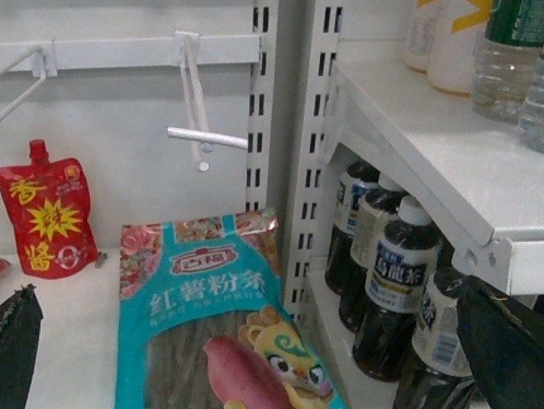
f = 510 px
jaw tip to the snack bag at (227, 402) distance = 0.342 m
